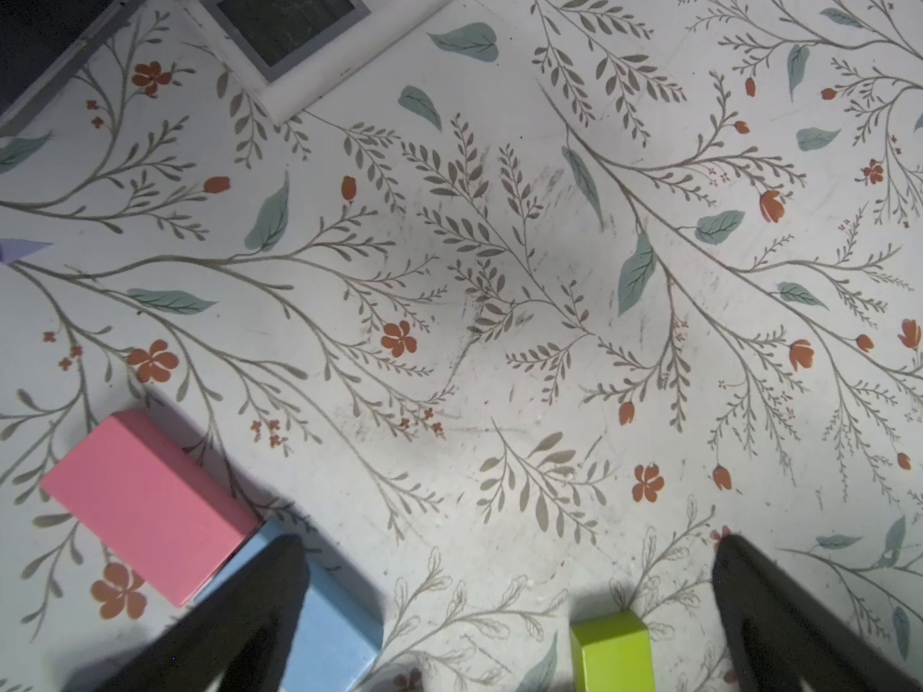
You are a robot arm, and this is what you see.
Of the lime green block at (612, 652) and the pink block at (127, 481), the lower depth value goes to the pink block.
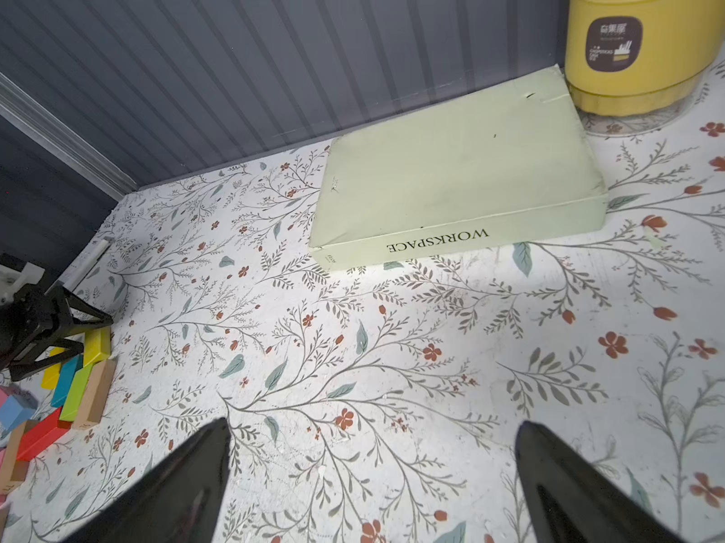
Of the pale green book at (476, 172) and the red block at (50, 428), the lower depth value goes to the pale green book.
